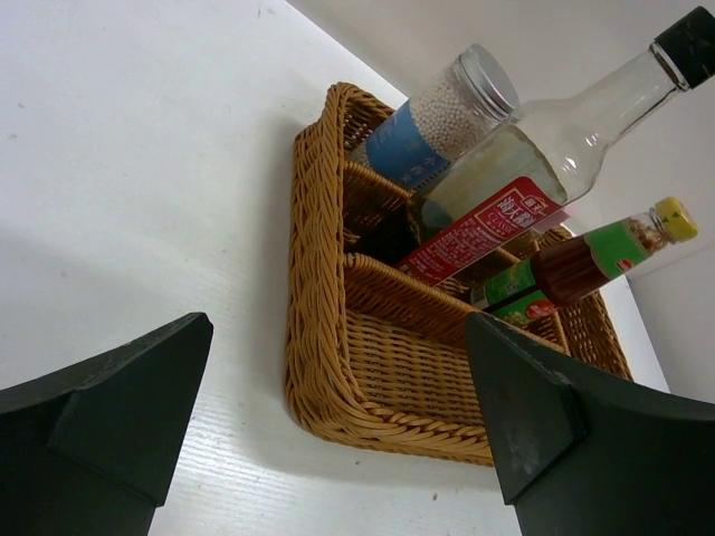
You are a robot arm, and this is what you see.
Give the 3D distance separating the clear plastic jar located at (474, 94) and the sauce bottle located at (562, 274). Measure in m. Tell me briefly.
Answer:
roughly 0.16 meters
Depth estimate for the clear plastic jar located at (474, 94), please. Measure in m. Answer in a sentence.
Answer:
The camera is 0.29 meters from the clear plastic jar located at (474, 94).
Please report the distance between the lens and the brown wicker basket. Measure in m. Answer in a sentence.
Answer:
The brown wicker basket sits about 0.32 meters away.
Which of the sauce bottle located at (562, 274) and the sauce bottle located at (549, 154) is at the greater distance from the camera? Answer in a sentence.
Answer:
The farther one is the sauce bottle located at (562, 274).
